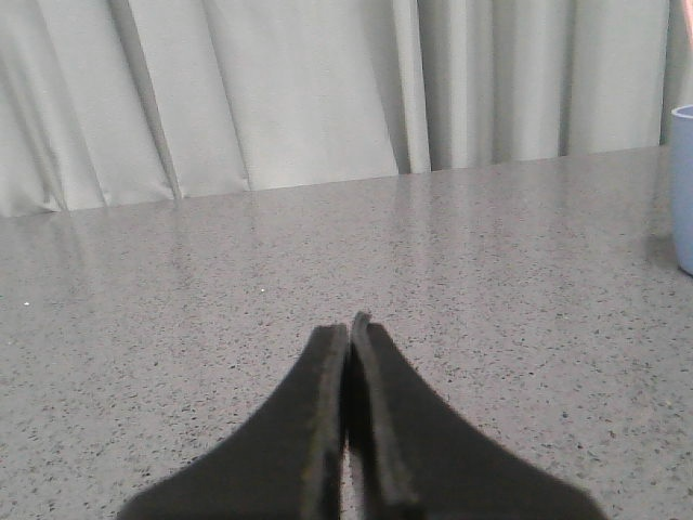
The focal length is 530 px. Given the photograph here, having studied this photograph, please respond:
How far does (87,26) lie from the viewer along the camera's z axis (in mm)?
601

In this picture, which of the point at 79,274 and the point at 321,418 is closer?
the point at 321,418

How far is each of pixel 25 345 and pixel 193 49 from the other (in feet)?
1.29

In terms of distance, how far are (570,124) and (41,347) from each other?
684 millimetres

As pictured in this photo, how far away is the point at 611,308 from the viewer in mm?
324

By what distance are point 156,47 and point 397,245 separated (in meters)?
0.38

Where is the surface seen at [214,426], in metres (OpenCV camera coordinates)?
(-0.063, 0.091, 0.256)

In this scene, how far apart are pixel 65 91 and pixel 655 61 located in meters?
0.72

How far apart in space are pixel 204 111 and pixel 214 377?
1.410ft

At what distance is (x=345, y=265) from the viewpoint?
425mm

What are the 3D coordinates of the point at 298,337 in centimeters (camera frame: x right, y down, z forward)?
(-3.0, 6.2, 32.6)

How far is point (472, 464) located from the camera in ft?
0.21

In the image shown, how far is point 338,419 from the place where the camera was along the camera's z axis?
0.09m

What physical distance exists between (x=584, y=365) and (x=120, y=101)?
1.887 feet

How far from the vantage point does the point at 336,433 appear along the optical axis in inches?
3.27

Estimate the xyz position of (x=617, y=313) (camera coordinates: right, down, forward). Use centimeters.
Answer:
(16.0, 4.6, 31.8)

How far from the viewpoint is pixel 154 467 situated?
23.4 centimetres

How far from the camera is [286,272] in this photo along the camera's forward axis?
42.5cm

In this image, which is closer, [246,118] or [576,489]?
[576,489]

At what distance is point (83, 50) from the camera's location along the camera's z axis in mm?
609

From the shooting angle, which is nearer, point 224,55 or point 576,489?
point 576,489

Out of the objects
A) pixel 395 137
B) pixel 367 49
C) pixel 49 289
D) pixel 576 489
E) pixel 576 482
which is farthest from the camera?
pixel 395 137

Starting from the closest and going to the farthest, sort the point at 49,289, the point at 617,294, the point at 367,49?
the point at 617,294 → the point at 49,289 → the point at 367,49
